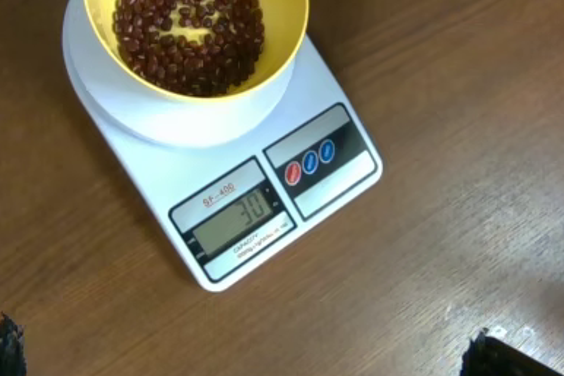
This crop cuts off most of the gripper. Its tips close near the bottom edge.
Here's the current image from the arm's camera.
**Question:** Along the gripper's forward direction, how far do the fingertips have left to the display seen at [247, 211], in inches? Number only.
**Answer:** 8.0

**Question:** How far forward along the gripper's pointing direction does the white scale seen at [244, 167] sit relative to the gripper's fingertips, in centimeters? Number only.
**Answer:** 21.3

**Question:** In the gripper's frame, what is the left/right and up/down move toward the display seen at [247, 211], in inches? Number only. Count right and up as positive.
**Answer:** (-0.1, -3.0)

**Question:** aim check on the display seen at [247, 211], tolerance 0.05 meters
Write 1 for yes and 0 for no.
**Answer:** 0

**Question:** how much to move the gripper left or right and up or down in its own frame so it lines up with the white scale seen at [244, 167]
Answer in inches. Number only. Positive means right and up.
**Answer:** (-0.2, -2.0)

